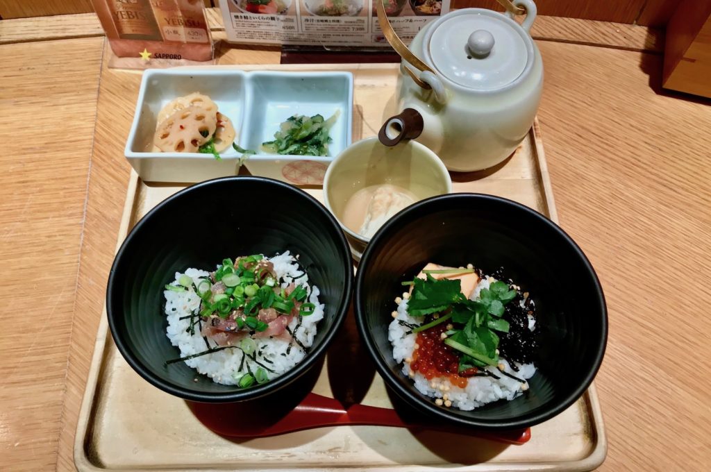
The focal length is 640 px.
**how wide the small white cup is? No need to be exact. Don't use digits.**
eight centimetres

**Of the teapot lid and the white rectangular divided dish, which sits deeper in the scene?**
the white rectangular divided dish

**need width of the teapot lid
No need to be exact. Don't use digits.**
six centimetres

**Next: overall length of the white rectangular divided dish. No need to be exact. Don't use digits.**
fifteen centimetres

